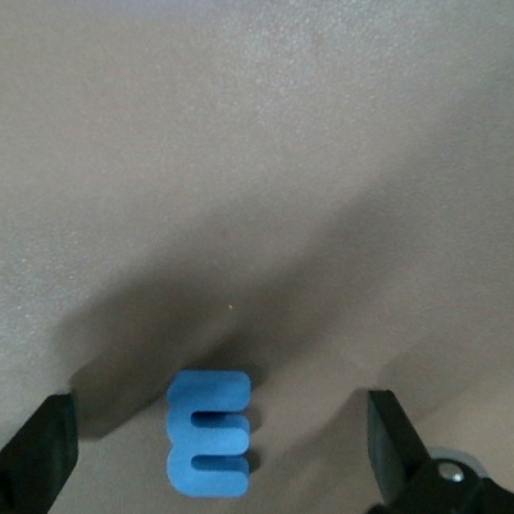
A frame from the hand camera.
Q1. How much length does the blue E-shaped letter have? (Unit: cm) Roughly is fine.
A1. 4

